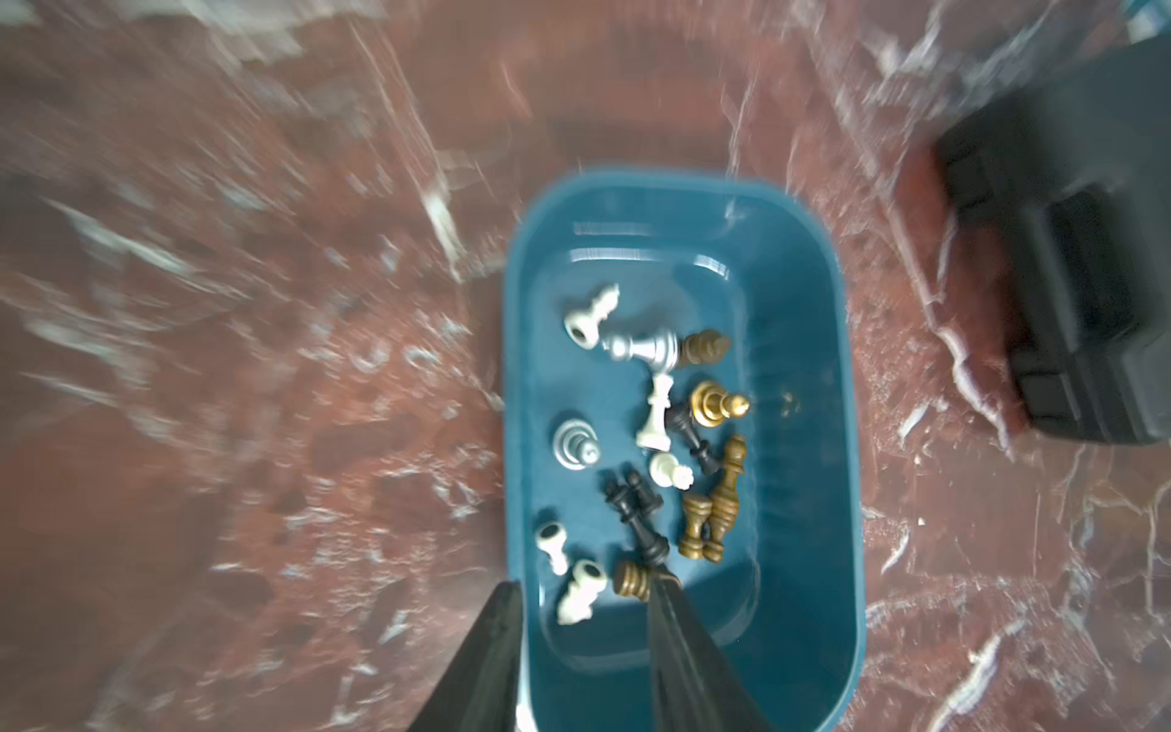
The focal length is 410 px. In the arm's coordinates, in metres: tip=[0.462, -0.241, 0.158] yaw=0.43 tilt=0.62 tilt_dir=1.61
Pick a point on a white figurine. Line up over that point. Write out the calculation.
White figurine: pixel (587, 583)
Going straight down, the gripper lands at: (522, 490)
Gap right in the picture ≈ 0.033 m
Gap up in the picture ≈ -0.045 m
Picture right, in the arm's axes = (cos(yaw), sin(yaw)) = (cos(0.43), sin(0.43)) = (0.909, 0.417)
Picture up, in the arm's axes = (-sin(yaw), cos(yaw)) = (-0.417, 0.909)
Move = gap right × picture right + gap up × picture up = 0.033 × (0.909, 0.417) + (-0.045) × (-0.417, 0.909) = (0.049, -0.027) m
Target = tip + move = (0.462, -0.241) + (0.049, -0.027) = (0.511, -0.268) m
Distance to move = √(0.049² + (-0.027)²) = 0.056 m
Lined up before the move (within 0.02 m)? 0.056 ≥ 0.02, so no
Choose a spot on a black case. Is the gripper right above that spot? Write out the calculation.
Black case: pixel (1055, 161)
Going straight down, the gripper lands at: (522, 490)
Gap right in the picture ≈ 0.319 m
Gap up in the picture ≈ 0.180 m
Picture right, in the arm's axes = (cos(yaw), sin(yaw)) = (cos(0.43), sin(0.43)) = (0.909, 0.417)
Picture up, in the arm's axes = (-sin(yaw), cos(yaw)) = (-0.417, 0.909)
Move = gap right × picture right + gap up × picture up = 0.319 × (0.909, 0.417) + 0.180 × (-0.417, 0.909) = (0.215, 0.297) m
Target = tip + move = (0.462, -0.241) + (0.215, 0.297) = (0.677, 0.056) m
Distance to move = √(0.215² + 0.297²) = 0.367 m
Lined up (within 0.02 m)? 0.367 ≥ 0.02, so no
